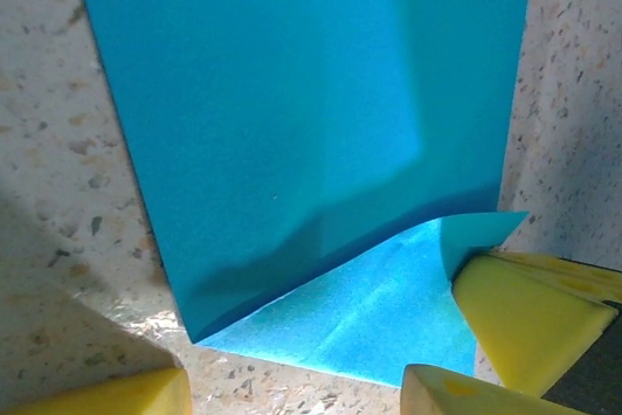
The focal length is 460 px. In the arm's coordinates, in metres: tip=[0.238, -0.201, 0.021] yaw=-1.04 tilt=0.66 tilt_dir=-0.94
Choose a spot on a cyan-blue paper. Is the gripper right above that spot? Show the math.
Cyan-blue paper: pixel (311, 91)
Spot straight below the gripper: (262, 358)
Error right in the image ≈ 0.012 m
Error up in the image ≈ 0.057 m
Image right, in the arm's axes = (cos(yaw), sin(yaw)) = (cos(-1.04), sin(-1.04)) = (0.506, -0.862)
Image up, in the arm's axes = (-sin(yaw), cos(yaw)) = (0.862, 0.506)
Move = error right × image right + error up × image up = 0.012 × (0.506, -0.862) + 0.057 × (0.862, 0.506) = (0.055, 0.018) m
Target = tip + move = (0.238, -0.201) + (0.055, 0.018) = (0.293, -0.183) m
Distance to move = √(0.055² + 0.018²) = 0.058 m
Lined up (within 0.02 m)? 0.058 ≥ 0.02, so no
